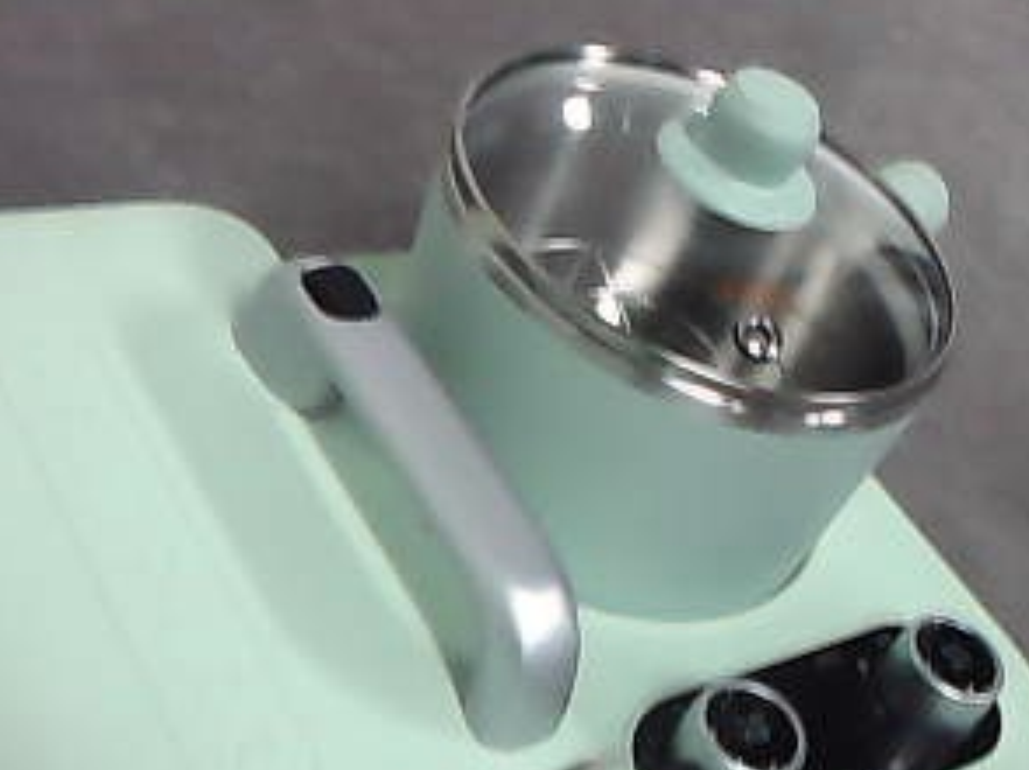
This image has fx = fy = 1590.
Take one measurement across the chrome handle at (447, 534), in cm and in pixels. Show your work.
Actual span ≈ 13.6 cm
Edge pixels: (284, 263), (559, 719)
Span in the image = √((559 − 284)² + (719 − 263)²) = 533 px
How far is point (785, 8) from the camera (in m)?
0.944
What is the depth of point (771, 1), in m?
0.946
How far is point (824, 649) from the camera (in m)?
0.474
